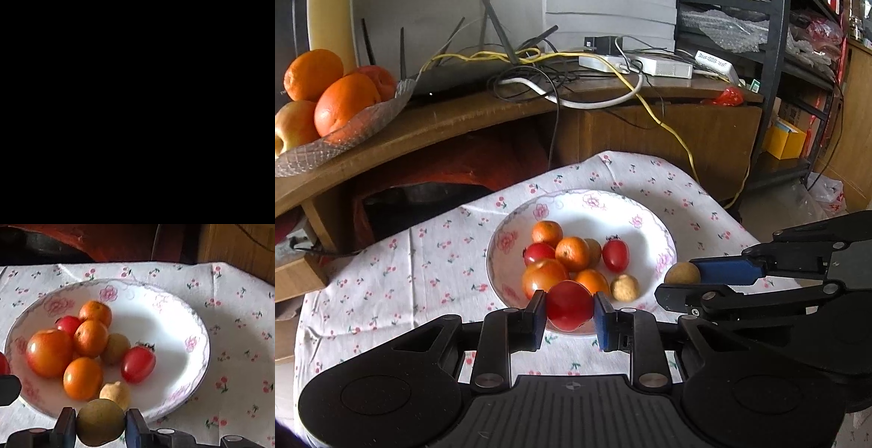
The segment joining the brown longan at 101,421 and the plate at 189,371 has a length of 14 cm.
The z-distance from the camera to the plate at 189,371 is 26 cm.
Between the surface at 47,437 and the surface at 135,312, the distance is 24 cm.
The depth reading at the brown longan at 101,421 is 13 cm.
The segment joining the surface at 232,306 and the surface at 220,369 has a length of 9 cm.
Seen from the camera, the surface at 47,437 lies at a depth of 10 cm.
